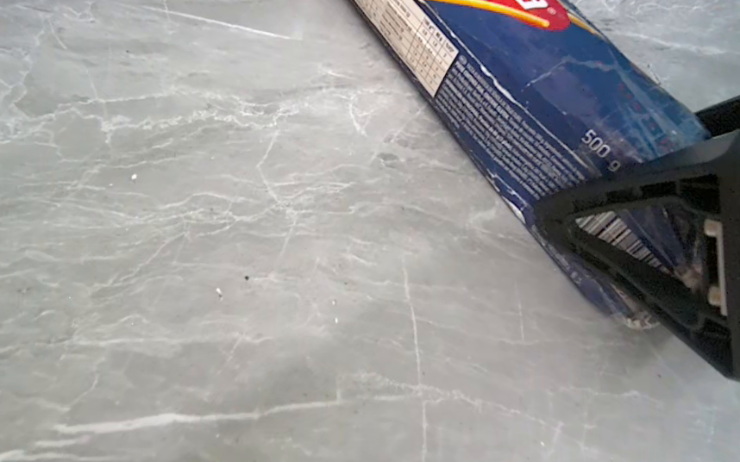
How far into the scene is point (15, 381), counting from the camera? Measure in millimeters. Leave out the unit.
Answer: 175
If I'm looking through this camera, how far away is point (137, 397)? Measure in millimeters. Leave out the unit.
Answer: 180
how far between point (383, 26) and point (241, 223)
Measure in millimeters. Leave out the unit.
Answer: 103
